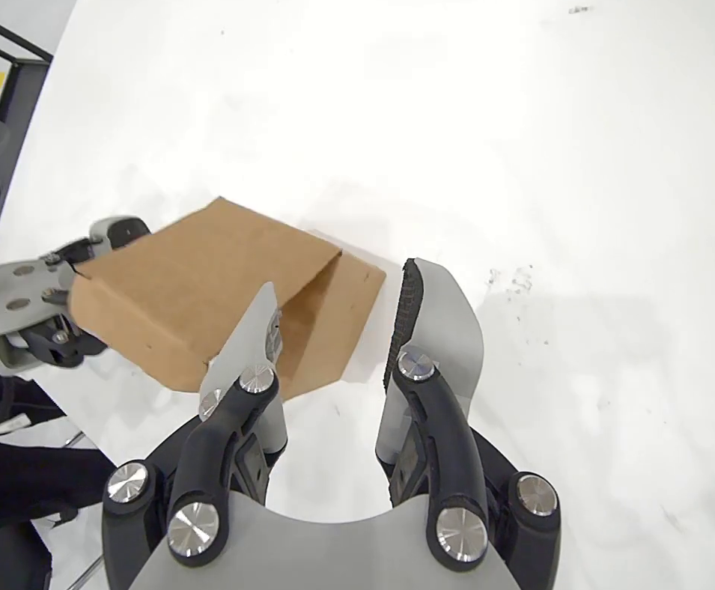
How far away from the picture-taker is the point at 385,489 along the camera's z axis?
8.95 inches

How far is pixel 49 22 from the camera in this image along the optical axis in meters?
1.389

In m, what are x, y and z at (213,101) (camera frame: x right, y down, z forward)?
(-0.127, -0.166, 0.296)

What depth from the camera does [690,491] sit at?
0.560 feet

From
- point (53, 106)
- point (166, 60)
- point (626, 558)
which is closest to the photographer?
point (626, 558)

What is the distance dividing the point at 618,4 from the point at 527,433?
25.1 centimetres

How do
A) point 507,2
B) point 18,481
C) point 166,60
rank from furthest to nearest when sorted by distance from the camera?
point 18,481 → point 166,60 → point 507,2

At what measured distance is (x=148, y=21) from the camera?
334 millimetres

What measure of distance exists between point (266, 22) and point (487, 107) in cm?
20.0

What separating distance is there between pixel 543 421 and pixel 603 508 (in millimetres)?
52

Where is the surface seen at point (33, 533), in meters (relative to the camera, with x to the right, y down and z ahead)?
(-0.730, 0.539, 0.745)

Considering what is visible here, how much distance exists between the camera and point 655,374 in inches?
7.06

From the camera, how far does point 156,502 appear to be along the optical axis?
0.069m

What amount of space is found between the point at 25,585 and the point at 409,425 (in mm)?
1114

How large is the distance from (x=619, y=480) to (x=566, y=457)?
0.088 feet

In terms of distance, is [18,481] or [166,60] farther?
[18,481]

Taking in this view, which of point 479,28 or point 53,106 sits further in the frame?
point 53,106

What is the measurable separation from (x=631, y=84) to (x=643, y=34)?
0.101 feet

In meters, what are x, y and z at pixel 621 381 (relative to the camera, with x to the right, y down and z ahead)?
(0.135, 0.045, 0.185)

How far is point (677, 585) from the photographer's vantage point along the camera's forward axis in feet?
0.555

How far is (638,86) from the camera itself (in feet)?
0.610

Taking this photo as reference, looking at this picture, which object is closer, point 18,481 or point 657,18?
point 657,18

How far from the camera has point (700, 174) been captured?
0.573 ft
